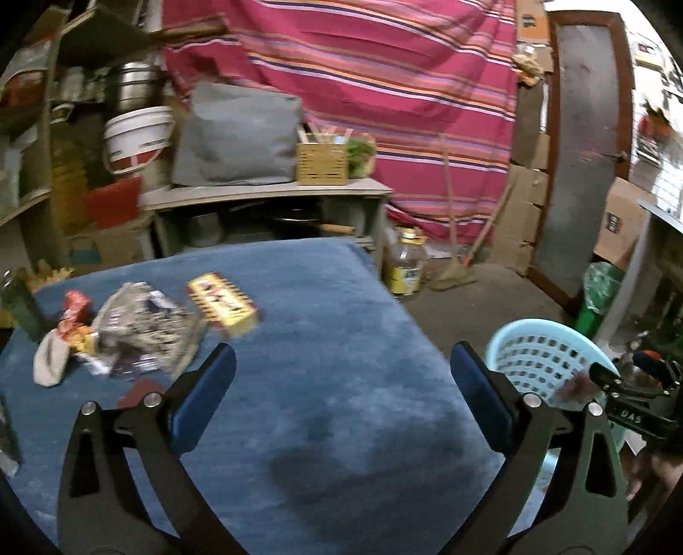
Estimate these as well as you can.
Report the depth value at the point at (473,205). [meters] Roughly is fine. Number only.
1.38
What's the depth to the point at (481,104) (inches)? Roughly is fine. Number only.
43
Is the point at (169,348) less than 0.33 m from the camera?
Yep
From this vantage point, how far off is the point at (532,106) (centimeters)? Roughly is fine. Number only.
106
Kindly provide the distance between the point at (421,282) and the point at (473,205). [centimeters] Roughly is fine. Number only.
57
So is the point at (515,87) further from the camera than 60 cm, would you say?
Yep
